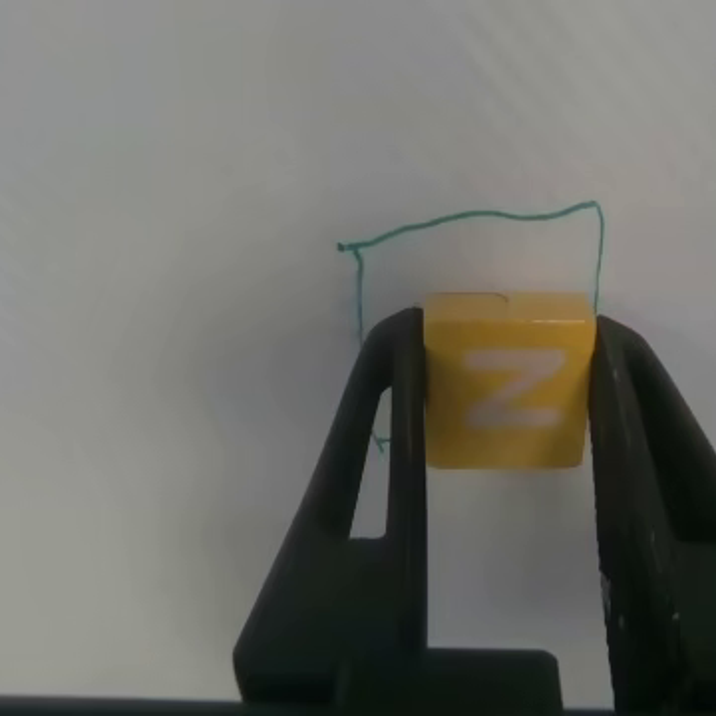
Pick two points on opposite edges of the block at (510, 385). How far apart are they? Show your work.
True size ≈ 3.4 cm
Endpoints: (510, 293), (510, 468)
Apparent size = 468 - 293 = 175 px
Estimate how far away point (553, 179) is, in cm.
12.0
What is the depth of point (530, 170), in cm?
11.9
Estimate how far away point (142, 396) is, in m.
0.14
